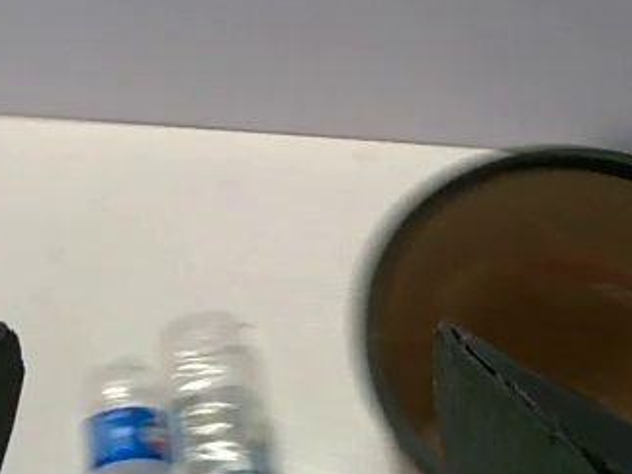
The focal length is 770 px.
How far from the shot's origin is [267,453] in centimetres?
51.9

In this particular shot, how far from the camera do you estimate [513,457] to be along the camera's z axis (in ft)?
0.34

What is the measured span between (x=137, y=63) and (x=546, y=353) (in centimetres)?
48.3

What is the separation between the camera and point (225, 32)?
2.234ft

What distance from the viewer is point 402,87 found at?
68.8 cm

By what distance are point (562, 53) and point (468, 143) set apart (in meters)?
0.13

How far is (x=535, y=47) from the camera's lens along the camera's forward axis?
2.044 feet

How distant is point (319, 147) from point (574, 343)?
363mm

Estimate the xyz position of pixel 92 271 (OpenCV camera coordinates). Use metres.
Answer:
(-0.206, 0.032, 0.693)

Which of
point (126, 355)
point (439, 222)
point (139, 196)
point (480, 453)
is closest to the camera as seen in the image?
point (480, 453)

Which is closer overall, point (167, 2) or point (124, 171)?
point (167, 2)

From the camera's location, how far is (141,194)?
74.0cm

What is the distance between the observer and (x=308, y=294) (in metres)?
0.65

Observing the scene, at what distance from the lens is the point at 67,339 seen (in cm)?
65.3

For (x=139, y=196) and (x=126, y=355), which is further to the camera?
(x=139, y=196)

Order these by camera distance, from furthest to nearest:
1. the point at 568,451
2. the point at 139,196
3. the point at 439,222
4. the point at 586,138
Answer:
1. the point at 139,196
2. the point at 586,138
3. the point at 439,222
4. the point at 568,451

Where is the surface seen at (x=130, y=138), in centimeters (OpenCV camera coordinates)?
(-19.4, -10.3, 78.8)

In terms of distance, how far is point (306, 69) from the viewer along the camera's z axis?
0.70 m

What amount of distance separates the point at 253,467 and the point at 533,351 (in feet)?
0.65

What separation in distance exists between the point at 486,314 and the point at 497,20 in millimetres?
282

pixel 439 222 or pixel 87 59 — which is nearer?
pixel 439 222

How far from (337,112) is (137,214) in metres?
0.21

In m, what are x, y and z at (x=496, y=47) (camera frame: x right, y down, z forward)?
(0.144, -0.152, 0.631)
